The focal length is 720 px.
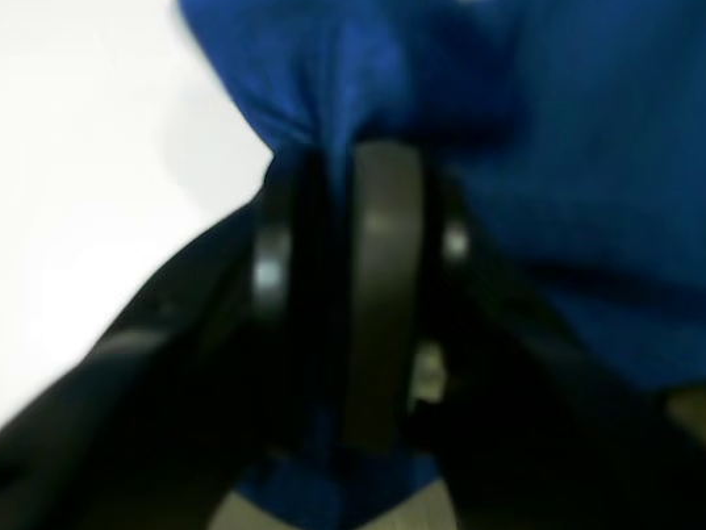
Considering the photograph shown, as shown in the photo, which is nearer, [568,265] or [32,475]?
[32,475]

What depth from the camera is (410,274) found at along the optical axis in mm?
92

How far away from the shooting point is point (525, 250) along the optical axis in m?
0.146

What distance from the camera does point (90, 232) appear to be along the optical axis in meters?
0.153

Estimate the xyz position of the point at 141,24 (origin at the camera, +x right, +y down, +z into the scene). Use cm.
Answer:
(-4.6, -5.3, 15.5)

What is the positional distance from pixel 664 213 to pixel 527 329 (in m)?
0.088

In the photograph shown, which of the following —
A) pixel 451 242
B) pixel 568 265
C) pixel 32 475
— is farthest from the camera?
pixel 568 265

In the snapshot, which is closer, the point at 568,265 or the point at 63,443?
the point at 63,443

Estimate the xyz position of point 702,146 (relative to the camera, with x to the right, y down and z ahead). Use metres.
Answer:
(0.077, -0.026, 0.155)

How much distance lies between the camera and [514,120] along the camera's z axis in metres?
0.148

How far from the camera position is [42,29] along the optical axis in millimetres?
153

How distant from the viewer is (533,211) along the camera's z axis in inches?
5.81

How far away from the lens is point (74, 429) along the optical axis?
65 millimetres

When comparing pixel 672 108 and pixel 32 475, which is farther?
pixel 672 108

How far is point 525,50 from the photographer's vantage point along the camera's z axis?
151mm

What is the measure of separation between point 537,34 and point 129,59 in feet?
0.290

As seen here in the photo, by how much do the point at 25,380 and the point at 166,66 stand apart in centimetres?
7.4

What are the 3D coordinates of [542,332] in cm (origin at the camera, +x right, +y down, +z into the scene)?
(2.1, 0.7, 8.1)

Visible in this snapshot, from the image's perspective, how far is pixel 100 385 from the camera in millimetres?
71

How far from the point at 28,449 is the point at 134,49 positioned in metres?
0.113

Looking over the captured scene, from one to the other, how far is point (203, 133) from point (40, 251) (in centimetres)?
4.3

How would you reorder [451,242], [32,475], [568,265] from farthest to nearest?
[568,265] > [451,242] > [32,475]
